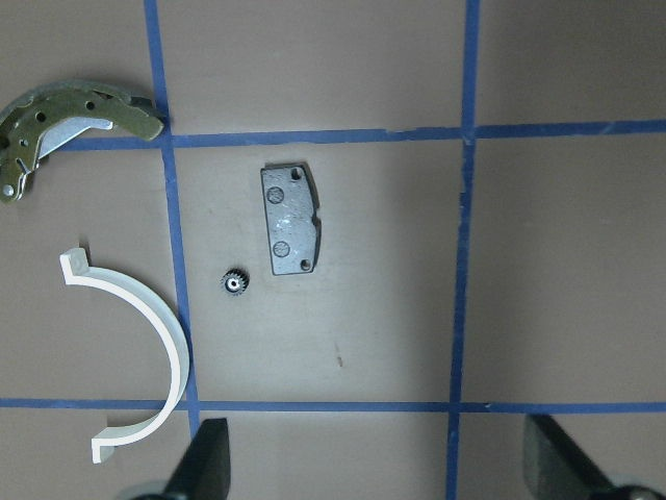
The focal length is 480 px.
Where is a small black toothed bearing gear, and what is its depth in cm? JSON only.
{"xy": [234, 281], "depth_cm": 41.1}
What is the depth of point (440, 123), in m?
0.375
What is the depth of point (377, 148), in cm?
38.3
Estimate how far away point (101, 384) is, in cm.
45.0
